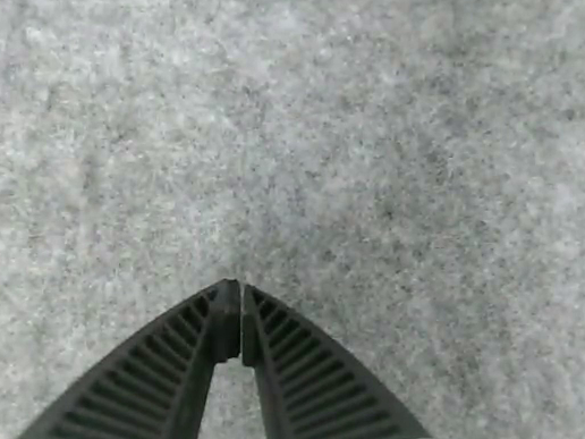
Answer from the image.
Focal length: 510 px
From the viewpoint of this photo, point (348,393) is 0.09 meters away.
The distance between the lens and point (568,123) is 0.14 meters.
Taking depth into account, point (514,281) and point (348,393) are 0.07 meters apart.
In camera coordinates, point (514,281) has a depth of 0.14 meters.
Straight-line distance, point (196,203) to point (568,123): 0.10 meters.
The actual distance between point (87,356) and point (222,258) is close to 0.04 meters.
Looking through the camera, point (222,258) is about 0.14 meters away.
